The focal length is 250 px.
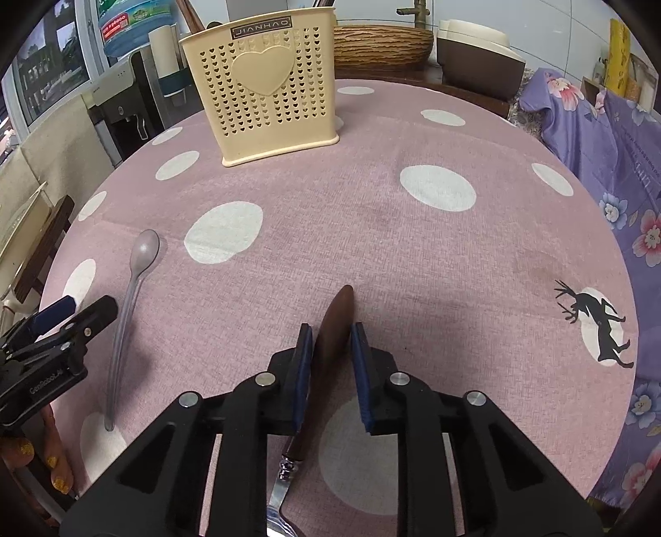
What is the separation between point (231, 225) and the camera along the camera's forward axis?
18.7cm

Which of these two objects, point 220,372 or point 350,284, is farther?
point 350,284

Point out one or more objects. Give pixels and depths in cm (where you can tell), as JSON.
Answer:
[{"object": "metal spoon", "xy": [337, 318], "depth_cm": 12.6}, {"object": "woven basket", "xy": [380, 39]}, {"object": "grey spoon", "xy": [142, 252], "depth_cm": 17.5}, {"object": "cream perforated utensil holder", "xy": [264, 83], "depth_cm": 18.3}]

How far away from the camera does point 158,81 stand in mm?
456

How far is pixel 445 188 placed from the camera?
0.644 ft

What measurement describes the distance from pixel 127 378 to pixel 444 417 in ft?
0.591

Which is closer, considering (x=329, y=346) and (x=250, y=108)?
(x=329, y=346)

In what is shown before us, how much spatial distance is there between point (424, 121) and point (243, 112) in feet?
0.768

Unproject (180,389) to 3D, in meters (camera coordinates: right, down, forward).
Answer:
(-0.086, 0.070, 0.114)

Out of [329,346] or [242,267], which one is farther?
[242,267]

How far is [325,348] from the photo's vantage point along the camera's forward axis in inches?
4.65

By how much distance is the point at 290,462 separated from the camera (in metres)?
0.090

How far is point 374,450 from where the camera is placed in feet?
0.306

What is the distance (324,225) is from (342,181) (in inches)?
2.18

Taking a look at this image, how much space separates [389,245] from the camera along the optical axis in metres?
0.163

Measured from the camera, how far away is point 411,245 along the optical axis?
16.2cm

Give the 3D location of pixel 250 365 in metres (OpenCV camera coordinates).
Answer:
(-0.042, 0.052, 0.123)

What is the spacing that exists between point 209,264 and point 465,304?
17.0cm
